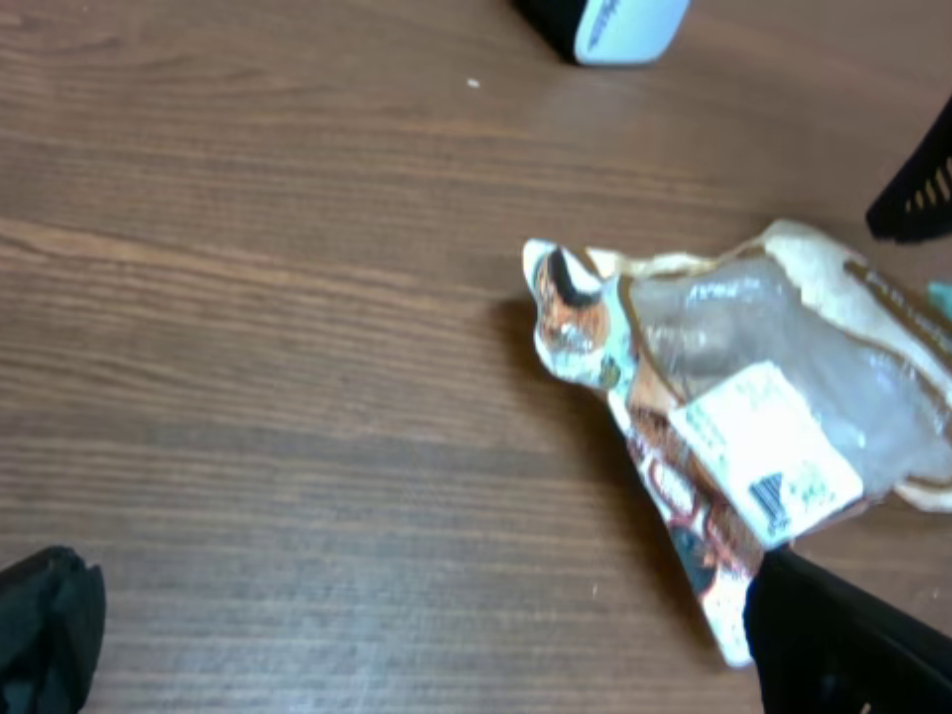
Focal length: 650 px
Operator: how far to the white label at (750, 429) from the fingertips
Options: 23.6 cm | 15.4 cm
Robot: 15.4 cm
Operator: How much further along its pointing direction must the tool tip go to reach the level of the barcode?
Options: 8.4 cm | 18.4 cm | 86.9 cm | 39.9 cm
Robot: 8.4 cm
Operator: teleop check: sideways distance from claw to the barcode?
Options: 10.8 cm left | 10.8 cm right
Robot: 10.8 cm right
